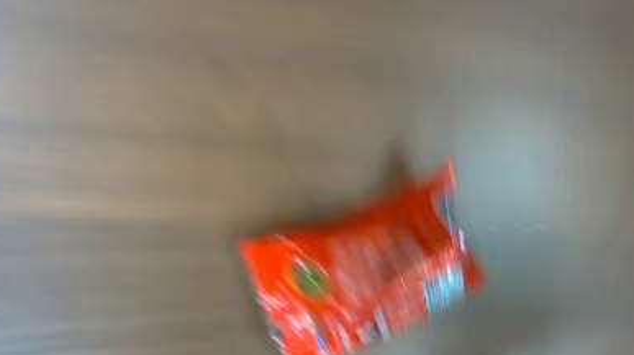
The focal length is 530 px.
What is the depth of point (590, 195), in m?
0.448
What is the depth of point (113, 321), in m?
0.327
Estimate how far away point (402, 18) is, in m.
0.342
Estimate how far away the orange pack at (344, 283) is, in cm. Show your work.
Real size: about 14.0 cm
Edges: (265, 314), (464, 238)
Size in the image = sqrt((464 - 265)^2 + (314 - 238)^2) = 213 px
Depth = focal length * real size / size in the image = 530 * 14.0 / 213 = 34.8 cm
